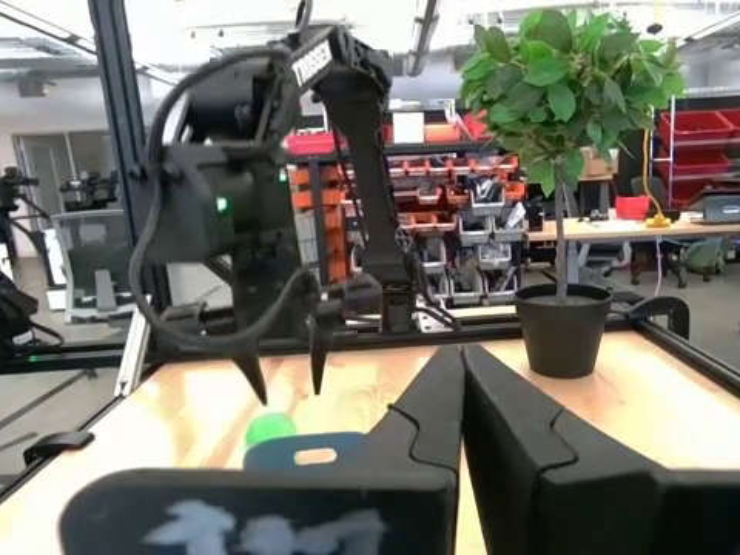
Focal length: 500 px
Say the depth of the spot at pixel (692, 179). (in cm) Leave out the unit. 352.8
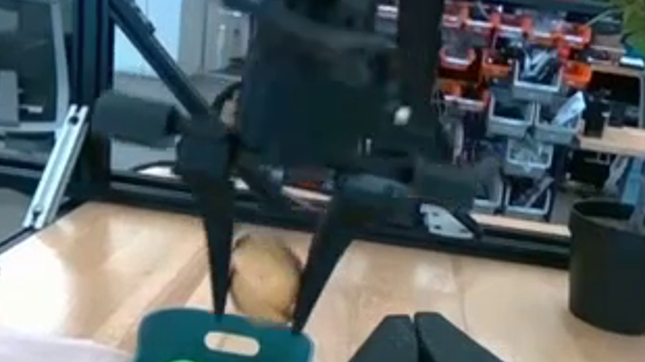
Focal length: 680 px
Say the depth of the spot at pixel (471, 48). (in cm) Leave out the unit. 220.7
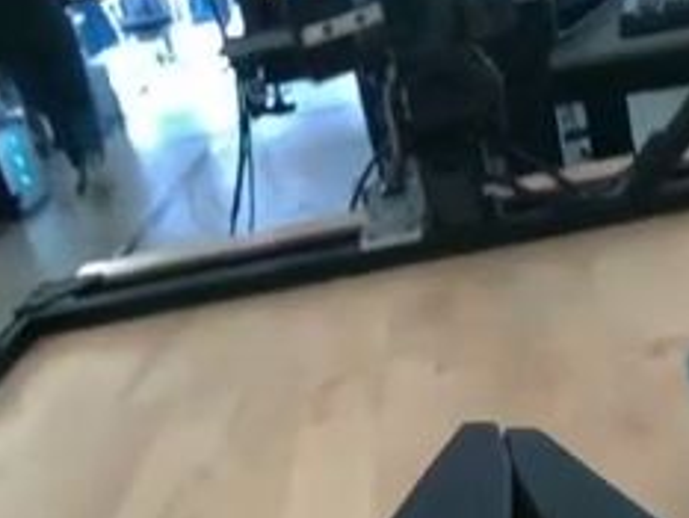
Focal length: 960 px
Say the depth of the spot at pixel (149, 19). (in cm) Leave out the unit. 485.5
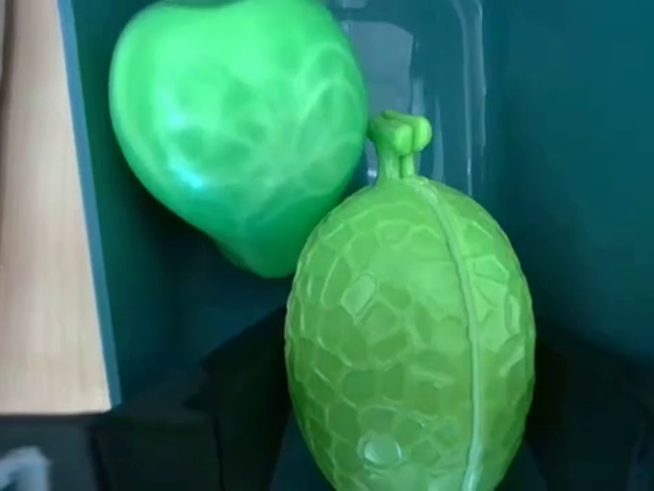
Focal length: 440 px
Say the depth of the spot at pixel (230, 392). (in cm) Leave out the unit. 6.4
